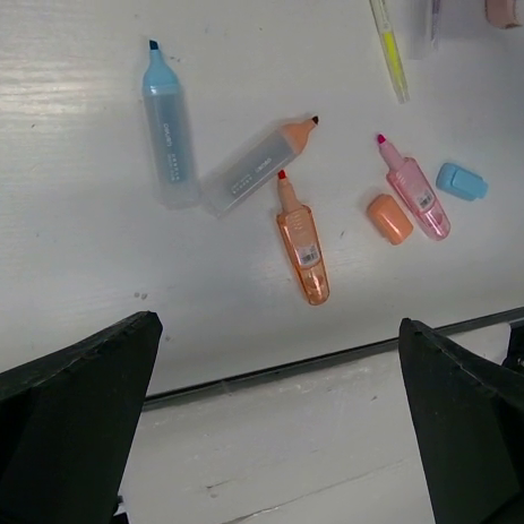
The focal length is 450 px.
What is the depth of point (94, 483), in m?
0.10
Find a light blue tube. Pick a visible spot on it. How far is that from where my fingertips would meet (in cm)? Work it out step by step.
Where the fingertips would meet: pixel (276, 325), depth: about 14.9 cm
Light blue tube: pixel (166, 116), depth: about 28.0 cm
Forward = object depth - fingertip depth = 28.0 - 14.9 = 13.1 cm
Right of the fingertips: about -7.5 cm
Down from the fingertips: about -11.8 cm
Total distance = sqrt(forward^2 + right^2 + down^2) = sqrt(13.1^2 + (-7.5)^2 + (-11.8)^2) = 19.2 cm
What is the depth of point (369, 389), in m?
0.43
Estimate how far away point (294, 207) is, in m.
0.34
